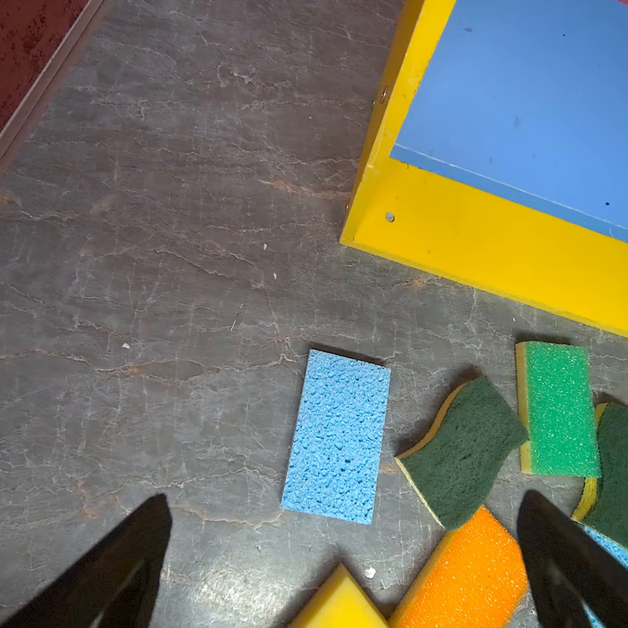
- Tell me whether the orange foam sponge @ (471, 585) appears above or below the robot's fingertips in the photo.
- The orange foam sponge @ (471, 585) appears below the robot's fingertips in the photo.
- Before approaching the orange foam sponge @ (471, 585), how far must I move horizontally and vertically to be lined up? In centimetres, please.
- That's 10.4 centimetres to the right and 22.2 centimetres down.
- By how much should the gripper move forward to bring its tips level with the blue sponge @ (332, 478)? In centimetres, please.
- It's 14.1 centimetres.
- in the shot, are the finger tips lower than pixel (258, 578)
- No.
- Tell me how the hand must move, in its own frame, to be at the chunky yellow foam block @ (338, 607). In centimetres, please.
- That's 0.2 centimetres to the left, 20.5 centimetres down and 7.8 centimetres forward.
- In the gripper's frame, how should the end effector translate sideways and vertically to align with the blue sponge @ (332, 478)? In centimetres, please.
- The alignment correction needed for the blue sponge @ (332, 478) in the gripper's frame is 0.7 centimetres to the left and 15.7 centimetres down.
